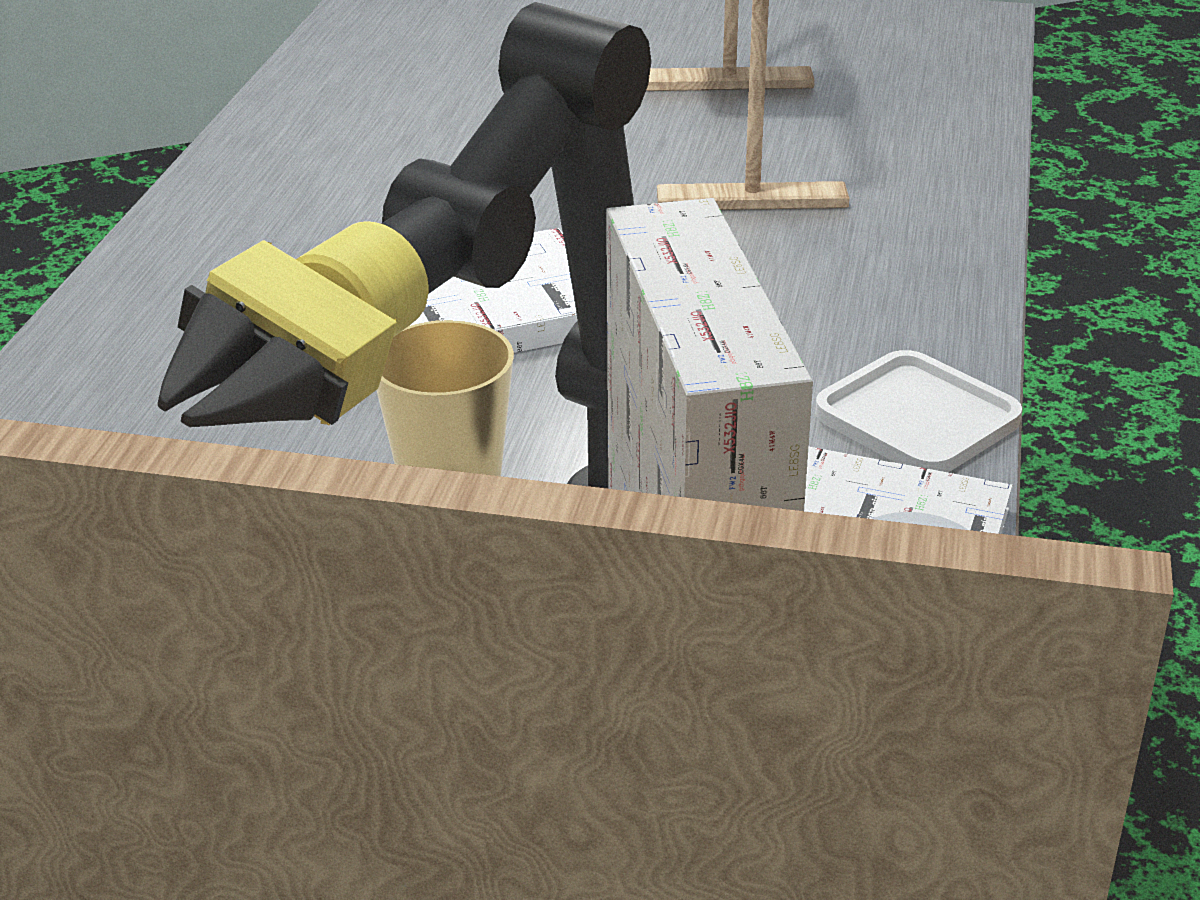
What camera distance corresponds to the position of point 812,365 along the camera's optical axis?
4.338ft

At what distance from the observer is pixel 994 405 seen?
1.271 m

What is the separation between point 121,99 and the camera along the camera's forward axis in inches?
138.11

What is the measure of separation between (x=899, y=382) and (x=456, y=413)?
0.358 m

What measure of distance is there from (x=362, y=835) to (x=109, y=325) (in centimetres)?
80.8

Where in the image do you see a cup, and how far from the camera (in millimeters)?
(447, 417), 1106 millimeters

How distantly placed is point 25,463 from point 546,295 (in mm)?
795

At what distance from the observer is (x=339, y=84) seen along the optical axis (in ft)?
5.746

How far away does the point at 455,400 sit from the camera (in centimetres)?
109.9

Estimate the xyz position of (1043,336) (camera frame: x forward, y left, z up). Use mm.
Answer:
(2963, -724, 185)

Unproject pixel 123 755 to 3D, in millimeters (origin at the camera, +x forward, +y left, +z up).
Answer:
(662, 174, -111)

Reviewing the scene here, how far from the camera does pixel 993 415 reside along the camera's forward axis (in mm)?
1260

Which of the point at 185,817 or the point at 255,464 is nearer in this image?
the point at 255,464

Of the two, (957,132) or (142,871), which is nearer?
(142,871)

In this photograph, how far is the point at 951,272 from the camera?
1.435 metres

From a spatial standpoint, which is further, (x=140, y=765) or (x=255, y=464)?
(x=140, y=765)

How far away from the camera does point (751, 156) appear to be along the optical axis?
1507 millimetres

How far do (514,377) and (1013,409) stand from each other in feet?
1.158
